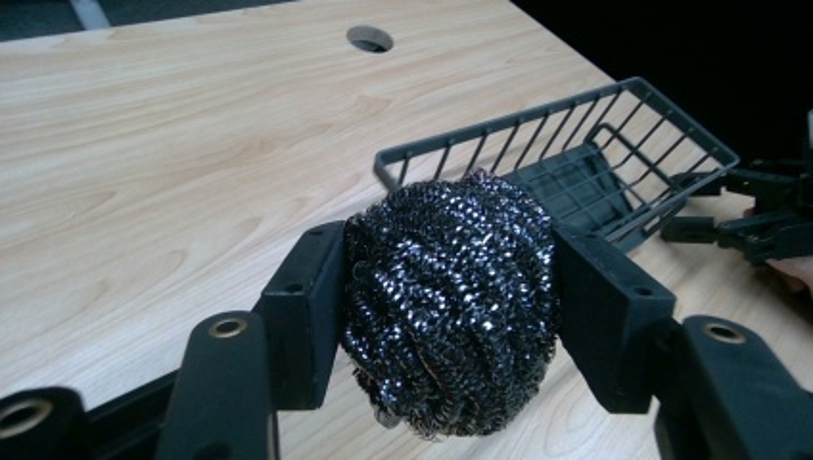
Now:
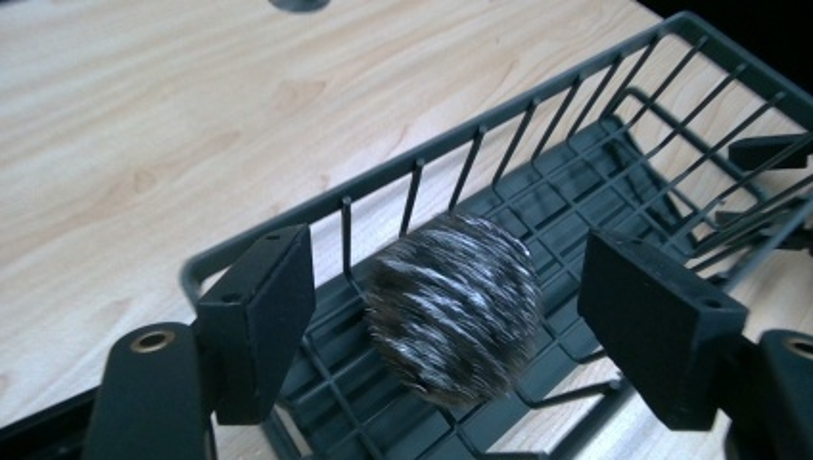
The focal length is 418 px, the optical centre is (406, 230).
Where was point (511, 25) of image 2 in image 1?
[521, 81]
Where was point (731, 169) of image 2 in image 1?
[666, 178]
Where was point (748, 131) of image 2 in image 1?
[686, 172]
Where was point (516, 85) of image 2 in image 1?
hidden
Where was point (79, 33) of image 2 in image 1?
[218, 45]
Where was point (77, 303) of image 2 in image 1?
[226, 215]
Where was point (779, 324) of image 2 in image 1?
[699, 295]
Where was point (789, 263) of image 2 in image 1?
[708, 259]
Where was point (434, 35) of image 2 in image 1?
[466, 80]
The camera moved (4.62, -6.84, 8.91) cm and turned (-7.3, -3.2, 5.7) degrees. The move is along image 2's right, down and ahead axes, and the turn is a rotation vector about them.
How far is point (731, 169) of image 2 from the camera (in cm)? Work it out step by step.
In image 1: (666, 178)
Lens distortion: small
With the camera's turn undone = (666, 178) rotated by (7.3, 3.2, -5.7) degrees = (698, 91)
Shift in y = 91 - 169 = -78 px
Pixels from centre = 91 - 230 = -139 px
Depth = (focal length × move down - pixels from centre × move ahead) / shift = (418 × (-6.84) - (-139) × 8.91) / (-78) = (-2859.12 - (-1238.49)) / (-78) = -1620.63 / (-78) = 20.8 cm
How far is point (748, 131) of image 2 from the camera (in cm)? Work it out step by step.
In image 1: (686, 172)
Lens distortion: small
With the camera's turn undone = (686, 172) rotated by (7.3, 3.2, -5.7) degrees = (720, 82)
Shift in y = 82 - 131 = -49 px
Pixels from centre = 82 - 230 = -148 px
Depth = (focal length × move down - pixels from centre × move ahead) / shift = (418 × (-6.84) - (-148) × 8.91) / (-49) = (-2859.12 - (-1318.68)) / (-49) = -1540.44 / (-49) = 31.4 cm
